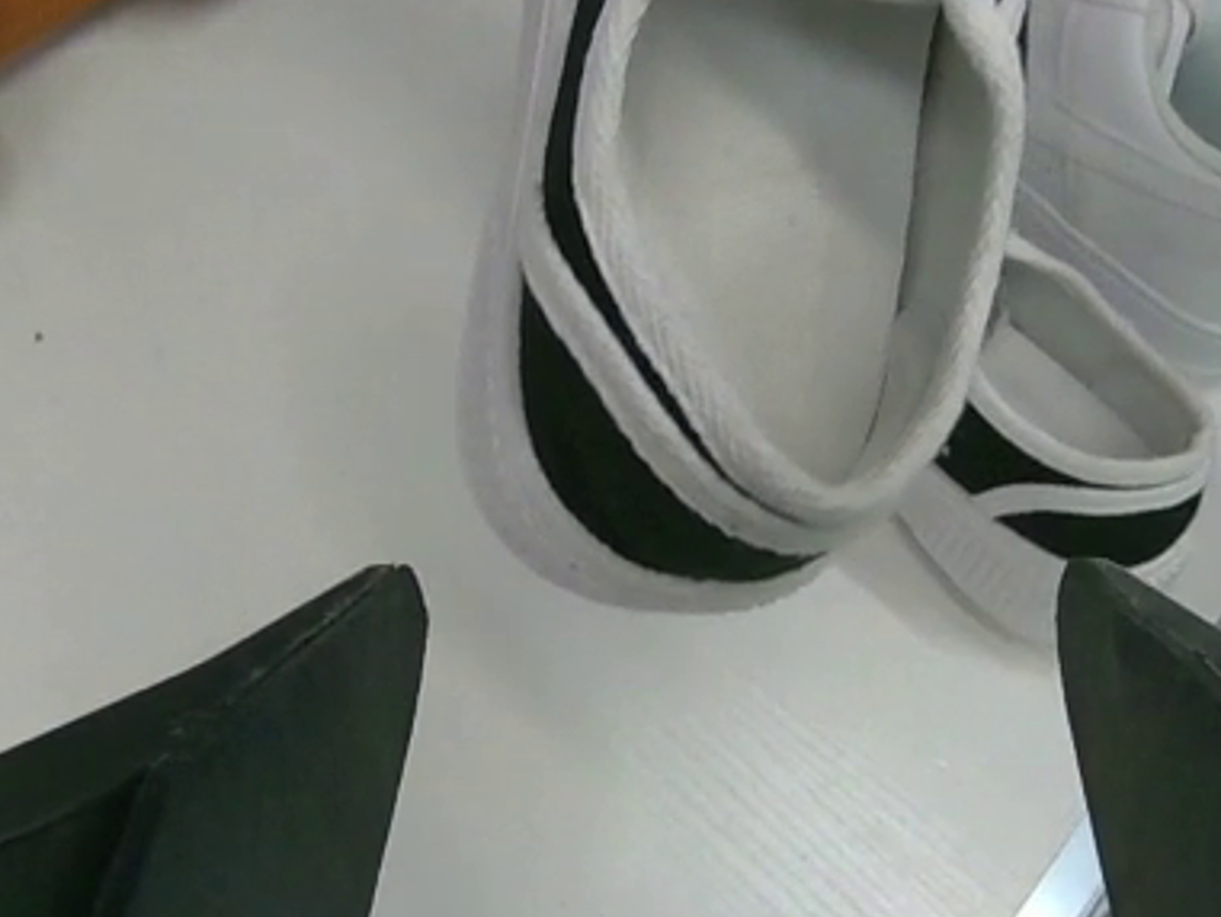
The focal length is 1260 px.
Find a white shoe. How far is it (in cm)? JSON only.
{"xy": [1036, 504], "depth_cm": 34.5}
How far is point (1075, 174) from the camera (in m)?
0.42
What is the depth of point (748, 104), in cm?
19.6
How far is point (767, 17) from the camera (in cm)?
19.2
